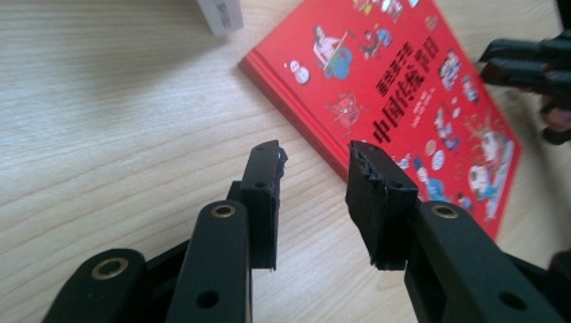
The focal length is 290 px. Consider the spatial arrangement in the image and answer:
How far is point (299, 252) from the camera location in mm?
160

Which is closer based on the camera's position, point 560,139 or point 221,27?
point 221,27

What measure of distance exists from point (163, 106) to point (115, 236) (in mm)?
59

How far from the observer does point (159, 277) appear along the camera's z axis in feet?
0.216

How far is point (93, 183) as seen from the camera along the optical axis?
116 millimetres

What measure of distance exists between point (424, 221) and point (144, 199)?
0.356ft

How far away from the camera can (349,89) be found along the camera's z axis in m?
0.177

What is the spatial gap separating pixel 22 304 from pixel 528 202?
409 mm

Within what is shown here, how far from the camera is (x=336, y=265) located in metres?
0.172

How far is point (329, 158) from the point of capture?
17.1cm

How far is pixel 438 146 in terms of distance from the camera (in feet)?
0.715

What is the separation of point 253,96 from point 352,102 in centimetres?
6.1

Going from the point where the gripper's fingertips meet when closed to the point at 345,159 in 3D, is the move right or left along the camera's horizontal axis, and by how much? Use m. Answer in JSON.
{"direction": "right", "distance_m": 0.025}

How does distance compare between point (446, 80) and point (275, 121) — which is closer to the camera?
point (275, 121)

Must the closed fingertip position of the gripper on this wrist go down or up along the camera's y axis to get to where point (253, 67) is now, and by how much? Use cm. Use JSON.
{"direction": "up", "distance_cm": 4.9}

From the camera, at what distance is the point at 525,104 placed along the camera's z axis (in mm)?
332

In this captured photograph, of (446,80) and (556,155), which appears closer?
(446,80)

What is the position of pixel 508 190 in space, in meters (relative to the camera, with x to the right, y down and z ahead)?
(0.205, 0.027, 0.267)

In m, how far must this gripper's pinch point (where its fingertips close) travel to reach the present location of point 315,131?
0.054

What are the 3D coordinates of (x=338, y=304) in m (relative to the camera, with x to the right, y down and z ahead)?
(0.031, 0.084, 0.170)

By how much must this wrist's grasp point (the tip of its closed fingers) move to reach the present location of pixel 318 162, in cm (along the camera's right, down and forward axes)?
(1.0, -0.2, 6.2)

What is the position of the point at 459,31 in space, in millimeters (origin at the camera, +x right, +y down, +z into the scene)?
(167, -124, 277)

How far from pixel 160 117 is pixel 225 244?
0.298 ft

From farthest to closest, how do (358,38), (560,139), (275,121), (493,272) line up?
(560,139) → (358,38) → (275,121) → (493,272)

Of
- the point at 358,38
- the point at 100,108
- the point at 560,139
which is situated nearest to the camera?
the point at 100,108

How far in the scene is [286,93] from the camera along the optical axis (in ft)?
0.506

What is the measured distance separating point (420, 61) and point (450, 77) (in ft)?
0.129
